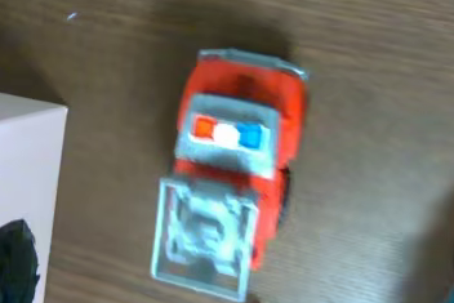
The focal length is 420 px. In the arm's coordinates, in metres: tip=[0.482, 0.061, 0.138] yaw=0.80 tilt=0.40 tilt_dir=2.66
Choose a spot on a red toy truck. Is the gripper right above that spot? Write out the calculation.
Red toy truck: at (225, 190)
Going straight down, the gripper lands at: (255, 170)
Error right in the image ~ -0.011 m
Error up in the image ~ -0.006 m
Image right, in the arm's axes = (cos(yaw), sin(yaw)) = (cos(0.80), sin(0.80)) = (0.697, 0.717)
Image up, in the arm's axes = (-sin(yaw), cos(yaw)) = (-0.717, 0.697)
Move = error right * image right + error up * image up = -0.011 * (0.697, 0.717) + (-0.006) * (-0.717, 0.697) = (-0.003, -0.012) m
New position = tip + move = (0.482, 0.061) + (-0.003, -0.012) = (0.479, 0.049) m
Distance to move = sqrt((-0.003)**2 + (-0.012)**2) = 0.012 m
Lined up (within 0.02 m)? 0.012 < 0.02, so yes
